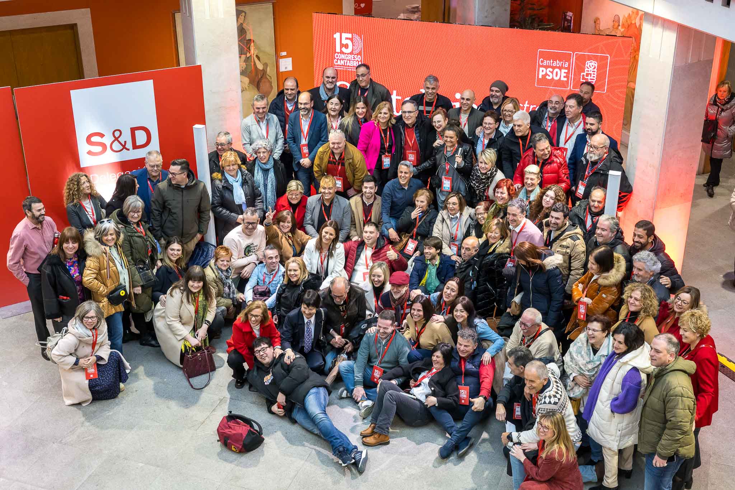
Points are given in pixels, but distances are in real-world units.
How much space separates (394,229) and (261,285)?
5.48ft

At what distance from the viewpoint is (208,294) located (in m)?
7.98

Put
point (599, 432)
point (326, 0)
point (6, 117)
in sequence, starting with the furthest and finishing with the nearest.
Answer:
point (326, 0), point (6, 117), point (599, 432)

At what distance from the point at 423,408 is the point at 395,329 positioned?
812 millimetres

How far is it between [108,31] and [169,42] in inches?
42.9

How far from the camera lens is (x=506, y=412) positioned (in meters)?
6.72

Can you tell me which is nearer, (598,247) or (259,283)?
(598,247)

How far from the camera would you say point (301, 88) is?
15109 mm

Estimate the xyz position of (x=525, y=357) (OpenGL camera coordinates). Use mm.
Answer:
(1319, -940, -6367)

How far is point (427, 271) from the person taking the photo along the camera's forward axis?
8.14 m

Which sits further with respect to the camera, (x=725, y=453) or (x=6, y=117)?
(x=6, y=117)

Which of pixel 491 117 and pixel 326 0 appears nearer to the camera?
pixel 491 117

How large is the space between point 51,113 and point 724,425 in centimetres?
762

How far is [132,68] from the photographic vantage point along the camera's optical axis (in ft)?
42.7

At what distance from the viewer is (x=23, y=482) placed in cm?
653

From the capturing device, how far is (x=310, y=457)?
6820 mm

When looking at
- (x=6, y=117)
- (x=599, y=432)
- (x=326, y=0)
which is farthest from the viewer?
(x=326, y=0)

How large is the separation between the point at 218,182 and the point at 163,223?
0.85 m

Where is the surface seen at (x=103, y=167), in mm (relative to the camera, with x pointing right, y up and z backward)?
(-3087, 912, -8914)

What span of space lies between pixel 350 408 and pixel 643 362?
9.33 feet

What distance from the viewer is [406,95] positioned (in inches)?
458

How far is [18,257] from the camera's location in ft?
25.4

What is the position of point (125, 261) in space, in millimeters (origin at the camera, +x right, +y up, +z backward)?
(-2542, -177, -7980)
